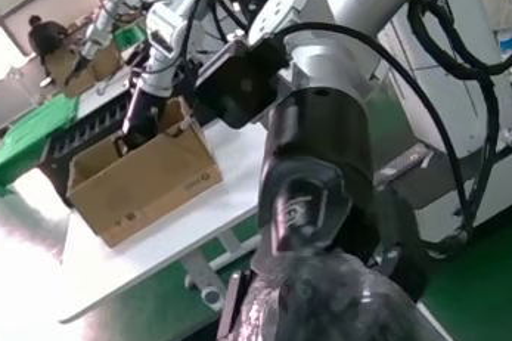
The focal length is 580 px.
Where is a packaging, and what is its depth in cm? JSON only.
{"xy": [120, 195], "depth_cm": 125.4}
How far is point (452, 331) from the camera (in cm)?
150.9
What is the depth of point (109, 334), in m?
2.487
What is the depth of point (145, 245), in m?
1.221
